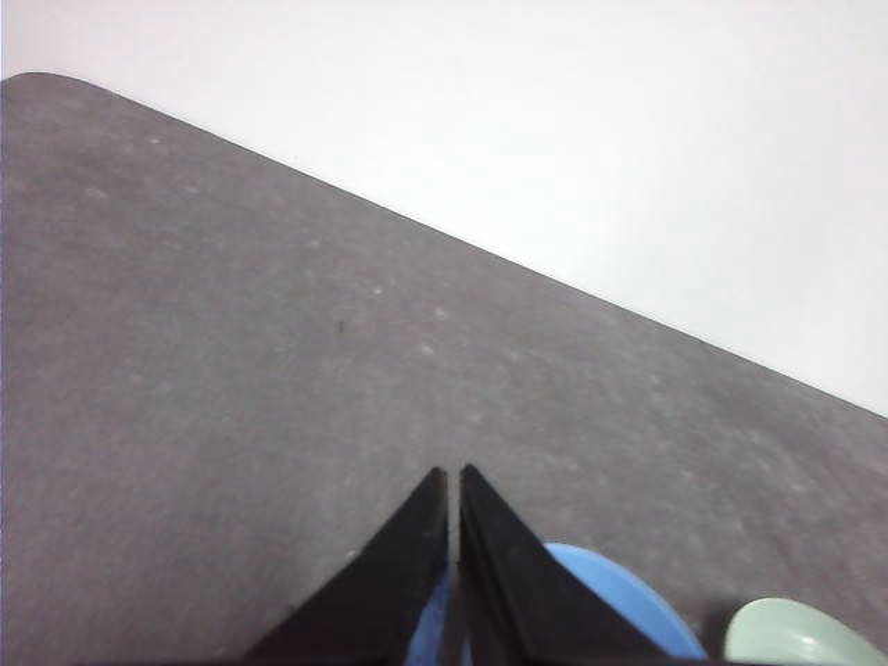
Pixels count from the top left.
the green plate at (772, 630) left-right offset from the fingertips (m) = 0.21 right
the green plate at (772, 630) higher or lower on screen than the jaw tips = lower
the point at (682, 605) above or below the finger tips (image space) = below
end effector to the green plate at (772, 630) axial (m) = 0.22
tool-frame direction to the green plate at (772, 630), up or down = down
